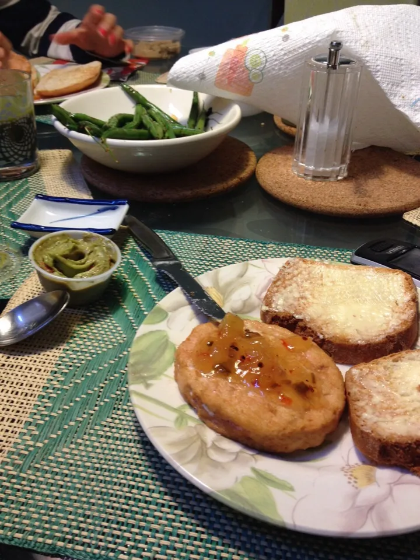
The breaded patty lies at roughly forty-three centimetres from the camera.
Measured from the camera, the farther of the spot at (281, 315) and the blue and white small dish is the blue and white small dish.
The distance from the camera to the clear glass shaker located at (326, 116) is sixty-seven centimetres.
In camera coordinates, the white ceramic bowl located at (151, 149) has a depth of sixty-three centimetres.
